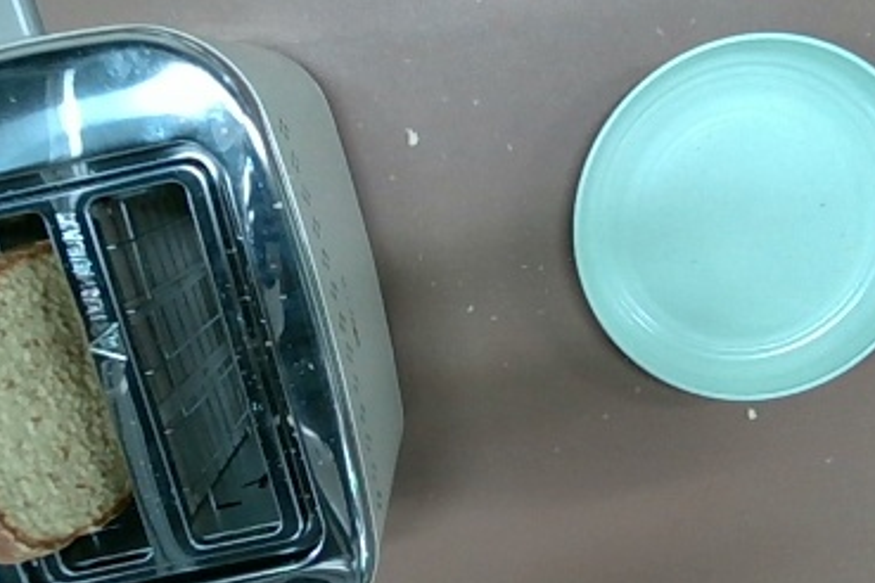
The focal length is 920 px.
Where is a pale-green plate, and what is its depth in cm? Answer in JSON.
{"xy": [759, 214], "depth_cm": 51.1}
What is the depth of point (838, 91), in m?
0.489
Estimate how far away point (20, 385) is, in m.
0.321
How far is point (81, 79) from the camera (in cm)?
31.0
